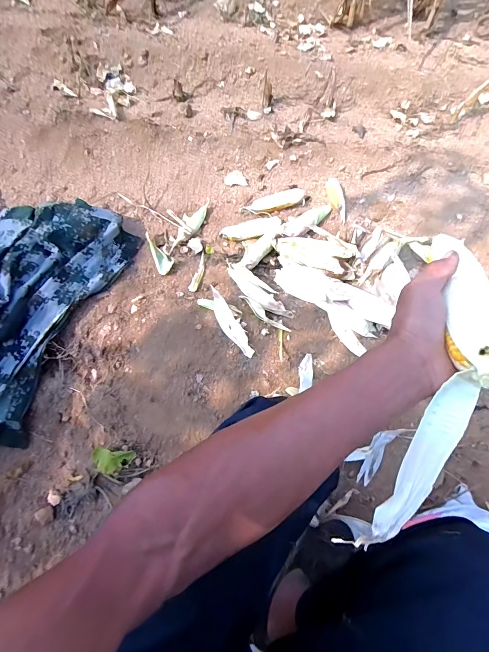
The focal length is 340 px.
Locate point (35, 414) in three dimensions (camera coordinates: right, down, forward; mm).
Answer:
(-531, 223, 850)

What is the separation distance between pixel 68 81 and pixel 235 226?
100.5cm

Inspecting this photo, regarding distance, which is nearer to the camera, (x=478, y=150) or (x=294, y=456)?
(x=294, y=456)

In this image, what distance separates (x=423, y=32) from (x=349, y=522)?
2011 millimetres

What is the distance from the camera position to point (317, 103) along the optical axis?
132.5 cm

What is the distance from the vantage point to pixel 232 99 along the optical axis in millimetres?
1317

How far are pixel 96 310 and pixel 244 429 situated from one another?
740 mm

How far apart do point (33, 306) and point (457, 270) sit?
909 millimetres

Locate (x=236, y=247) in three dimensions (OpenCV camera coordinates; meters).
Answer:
(-0.024, -0.248, 1.053)

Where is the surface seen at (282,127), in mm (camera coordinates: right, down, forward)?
(142, -742, 1250)

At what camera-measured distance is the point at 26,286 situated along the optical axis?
0.87 meters

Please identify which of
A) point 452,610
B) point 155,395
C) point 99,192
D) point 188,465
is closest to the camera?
point 188,465

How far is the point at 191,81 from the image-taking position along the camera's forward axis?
4.412 ft

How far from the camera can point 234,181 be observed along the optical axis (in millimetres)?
1140

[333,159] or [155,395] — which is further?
[333,159]

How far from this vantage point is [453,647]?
31.1 centimetres

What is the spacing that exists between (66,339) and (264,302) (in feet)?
1.75

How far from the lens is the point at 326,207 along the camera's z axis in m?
1.10

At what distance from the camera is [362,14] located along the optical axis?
58.62 inches

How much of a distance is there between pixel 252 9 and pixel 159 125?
865 millimetres

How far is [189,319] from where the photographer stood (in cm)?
86.5

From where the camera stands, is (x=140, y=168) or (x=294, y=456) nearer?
(x=294, y=456)

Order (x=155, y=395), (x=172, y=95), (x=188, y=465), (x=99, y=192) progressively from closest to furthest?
(x=188, y=465) → (x=155, y=395) → (x=99, y=192) → (x=172, y=95)
